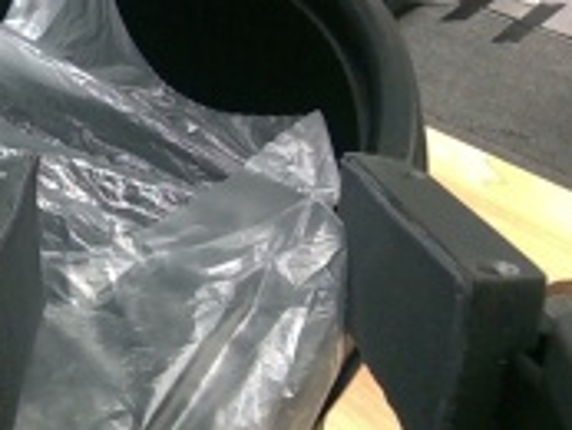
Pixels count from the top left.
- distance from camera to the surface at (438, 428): 3.1 inches
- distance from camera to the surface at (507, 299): 3.0 inches
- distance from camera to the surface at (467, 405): 3.1 inches
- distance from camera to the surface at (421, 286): 3.2 inches
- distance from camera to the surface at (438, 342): 3.1 inches
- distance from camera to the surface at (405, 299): 3.3 inches
